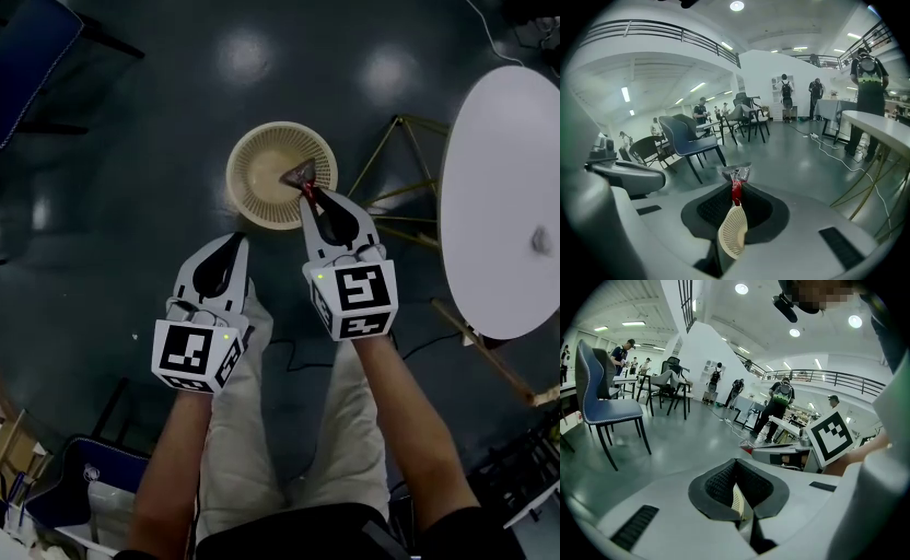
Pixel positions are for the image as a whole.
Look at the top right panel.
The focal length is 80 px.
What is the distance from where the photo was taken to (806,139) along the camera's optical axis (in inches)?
56.39

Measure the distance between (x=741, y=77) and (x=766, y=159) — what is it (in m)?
4.59

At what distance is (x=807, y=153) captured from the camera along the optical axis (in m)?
1.03

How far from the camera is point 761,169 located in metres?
0.98

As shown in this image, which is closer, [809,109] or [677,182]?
[677,182]

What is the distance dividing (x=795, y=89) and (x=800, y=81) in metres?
0.46

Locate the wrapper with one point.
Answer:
(736, 178)

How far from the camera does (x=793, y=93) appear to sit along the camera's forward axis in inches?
117.55

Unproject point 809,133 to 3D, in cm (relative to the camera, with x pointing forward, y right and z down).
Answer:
(159.3, 177.5, -18.3)

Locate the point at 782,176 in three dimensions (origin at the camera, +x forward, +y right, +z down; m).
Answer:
(0.796, 0.502, 0.383)

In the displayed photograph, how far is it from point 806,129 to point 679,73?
15.778 feet

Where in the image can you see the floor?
(844, 150)

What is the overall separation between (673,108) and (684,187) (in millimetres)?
6386

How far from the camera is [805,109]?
303.0 centimetres

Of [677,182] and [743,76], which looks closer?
[677,182]

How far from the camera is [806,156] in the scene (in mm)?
985

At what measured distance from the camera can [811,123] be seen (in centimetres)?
237.5

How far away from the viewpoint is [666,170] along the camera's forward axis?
4.206 feet

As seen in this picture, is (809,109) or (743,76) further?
(743,76)
